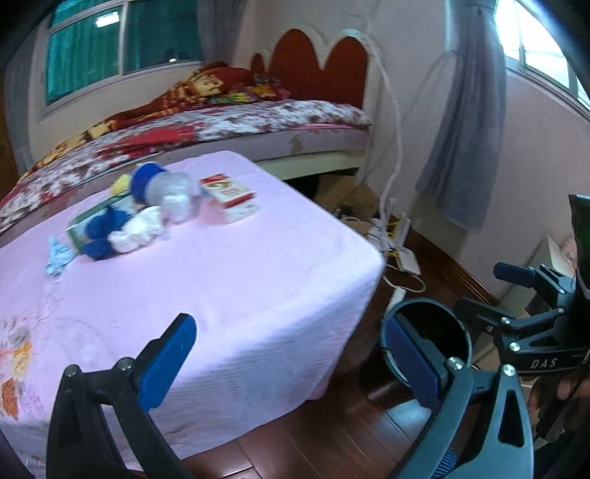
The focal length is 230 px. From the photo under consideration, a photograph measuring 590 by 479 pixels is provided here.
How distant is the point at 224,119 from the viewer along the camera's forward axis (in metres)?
0.623

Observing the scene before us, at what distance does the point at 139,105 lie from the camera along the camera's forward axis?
126.8 centimetres

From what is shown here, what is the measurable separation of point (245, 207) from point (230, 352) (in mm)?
202

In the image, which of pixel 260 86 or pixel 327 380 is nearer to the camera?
pixel 327 380

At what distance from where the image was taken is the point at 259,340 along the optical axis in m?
0.197

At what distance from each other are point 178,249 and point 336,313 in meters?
0.215

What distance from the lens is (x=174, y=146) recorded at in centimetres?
54.4

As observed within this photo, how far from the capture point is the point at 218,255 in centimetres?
26.6

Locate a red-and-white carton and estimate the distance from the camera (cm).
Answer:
(231, 197), 30.2 cm

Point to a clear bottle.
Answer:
(173, 193)

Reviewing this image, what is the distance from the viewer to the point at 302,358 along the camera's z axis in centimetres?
27.1

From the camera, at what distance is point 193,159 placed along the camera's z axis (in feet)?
1.783

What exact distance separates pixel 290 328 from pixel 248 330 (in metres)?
0.042

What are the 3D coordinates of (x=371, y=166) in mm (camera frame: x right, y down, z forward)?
(432, -441, 1061)

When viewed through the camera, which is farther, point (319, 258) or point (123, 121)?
point (123, 121)

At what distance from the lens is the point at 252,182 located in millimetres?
419

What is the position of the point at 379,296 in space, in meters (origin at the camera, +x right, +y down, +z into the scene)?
(0.335, 0.164, 0.774)

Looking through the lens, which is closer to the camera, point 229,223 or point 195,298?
point 195,298

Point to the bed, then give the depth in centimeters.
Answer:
(236, 121), 62.7 centimeters

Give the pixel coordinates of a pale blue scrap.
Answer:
(56,256)

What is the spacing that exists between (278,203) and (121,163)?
497 millimetres
